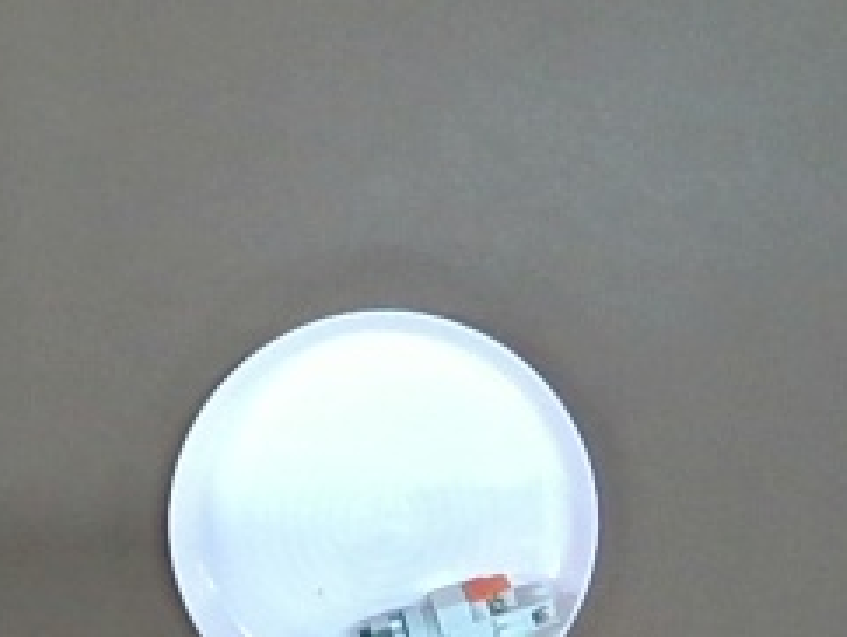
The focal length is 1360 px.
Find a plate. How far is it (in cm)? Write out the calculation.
Location: (383, 460)
Edge pixels: (169, 521), (596, 521)
Apparent size = 596 − 169 = 427 px
Physical size ≈ 18.5 cm
Depth = focal length × physical size / apparent size = 1360 × 18.5 / 427 = 58.9 cm
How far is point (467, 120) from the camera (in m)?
0.577
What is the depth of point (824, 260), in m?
0.578
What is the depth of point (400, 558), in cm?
59.9
